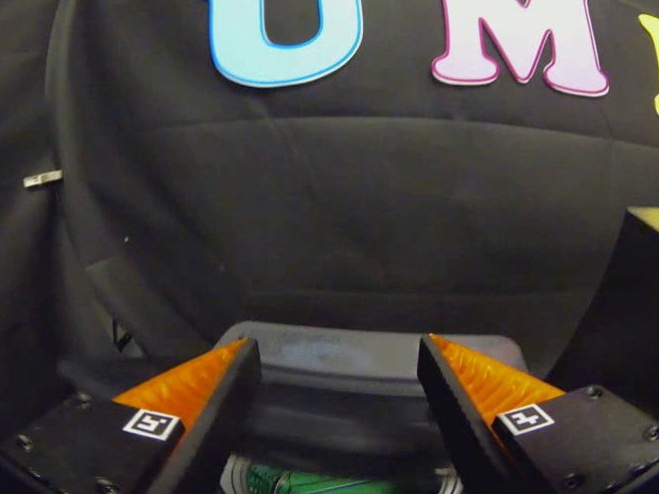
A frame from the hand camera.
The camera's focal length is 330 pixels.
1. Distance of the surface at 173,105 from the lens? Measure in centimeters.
~55.0 cm.
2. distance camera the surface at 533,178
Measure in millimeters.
~493 mm.
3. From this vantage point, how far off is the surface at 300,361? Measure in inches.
~14.0 in.
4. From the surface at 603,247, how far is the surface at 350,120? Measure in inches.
~24.0 in.
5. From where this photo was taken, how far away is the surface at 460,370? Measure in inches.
~4.5 in.
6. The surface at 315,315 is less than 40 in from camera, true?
Yes.
